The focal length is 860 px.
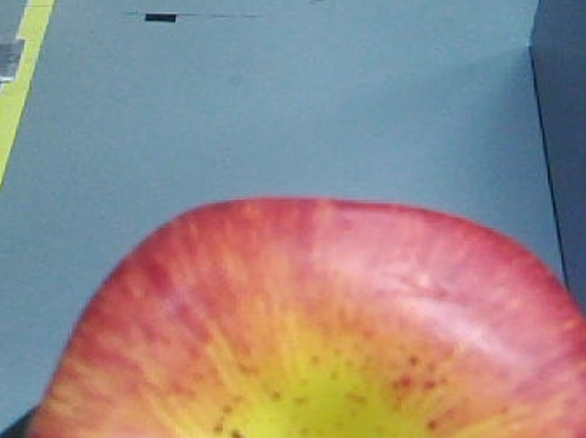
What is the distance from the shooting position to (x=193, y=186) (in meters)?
1.484

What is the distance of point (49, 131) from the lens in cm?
158.2

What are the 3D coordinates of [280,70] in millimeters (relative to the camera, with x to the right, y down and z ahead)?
(-23, -282, 1641)

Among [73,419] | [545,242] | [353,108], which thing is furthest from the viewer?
[353,108]

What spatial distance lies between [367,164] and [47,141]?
57.6cm

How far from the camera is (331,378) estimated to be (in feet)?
0.306

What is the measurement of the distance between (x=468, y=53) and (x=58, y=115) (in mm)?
777

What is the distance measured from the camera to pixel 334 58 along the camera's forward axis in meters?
1.652

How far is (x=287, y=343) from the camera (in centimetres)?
9.4

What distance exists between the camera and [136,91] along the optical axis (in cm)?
162.8

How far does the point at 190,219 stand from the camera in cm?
10.6

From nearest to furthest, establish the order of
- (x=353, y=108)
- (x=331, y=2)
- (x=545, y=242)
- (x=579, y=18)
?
(x=579, y=18) < (x=545, y=242) < (x=353, y=108) < (x=331, y=2)

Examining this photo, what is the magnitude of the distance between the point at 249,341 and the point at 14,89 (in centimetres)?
166.3

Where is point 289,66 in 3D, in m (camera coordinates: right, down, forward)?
(-0.006, -0.290, 1.646)

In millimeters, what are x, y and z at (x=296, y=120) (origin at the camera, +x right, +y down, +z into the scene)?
(6, -178, 1563)

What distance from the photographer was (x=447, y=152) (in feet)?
4.918

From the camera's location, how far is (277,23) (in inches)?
67.74

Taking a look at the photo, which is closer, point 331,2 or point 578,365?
point 578,365

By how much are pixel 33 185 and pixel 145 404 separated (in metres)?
1.484

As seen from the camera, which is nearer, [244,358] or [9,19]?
[244,358]

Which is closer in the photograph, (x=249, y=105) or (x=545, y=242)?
(x=545, y=242)

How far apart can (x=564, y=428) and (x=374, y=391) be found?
0.021 meters

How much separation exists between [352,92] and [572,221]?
1.636 ft
